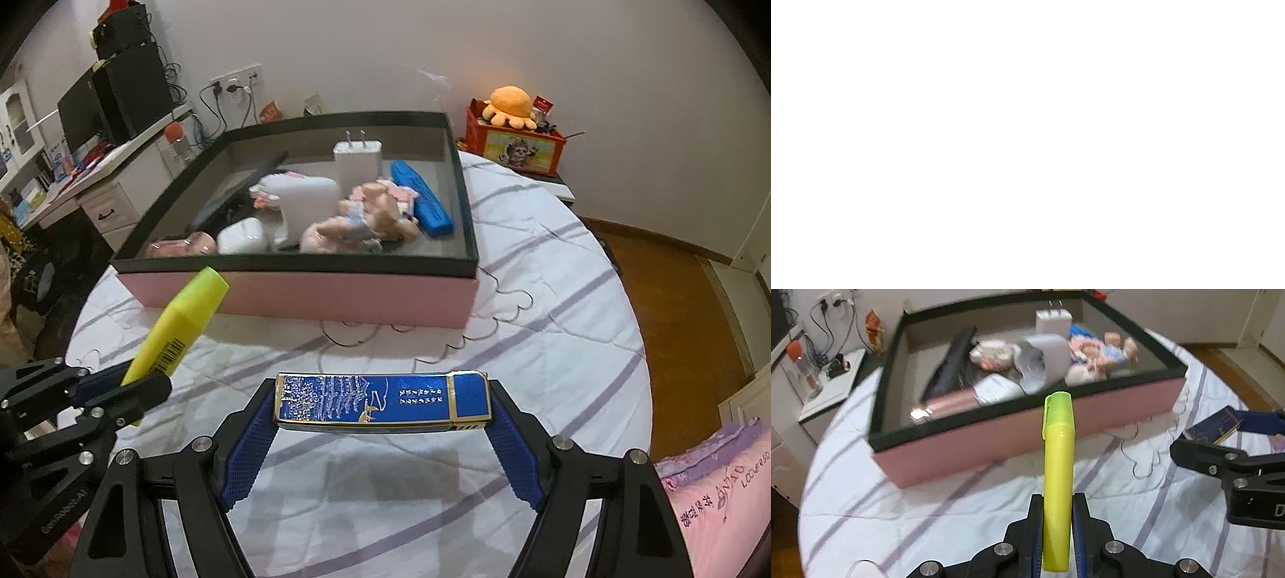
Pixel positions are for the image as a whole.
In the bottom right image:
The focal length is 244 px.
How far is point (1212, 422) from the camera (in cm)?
14.7
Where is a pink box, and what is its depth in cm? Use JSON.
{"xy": [1022, 440], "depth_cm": 18.3}
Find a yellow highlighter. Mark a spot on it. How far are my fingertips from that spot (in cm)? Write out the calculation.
Where the fingertips would meet: pixel (1054, 501), depth ≈ 13.1 cm
Yellow highlighter: pixel (1058, 479), depth ≈ 11.0 cm
Ahead = object depth - fingertip depth = 11.0 - 13.1 = -2.1 cm
Right of the fingertips ≈ 0.2 cm
Down from the fingertips ≈ -1.6 cm
Total distance = √(ahead² + right² + down²) = √((-2.1)² + 0.2² + (-1.6)²) = 2.6 cm
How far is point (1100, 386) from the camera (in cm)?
17.7
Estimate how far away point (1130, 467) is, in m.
0.197
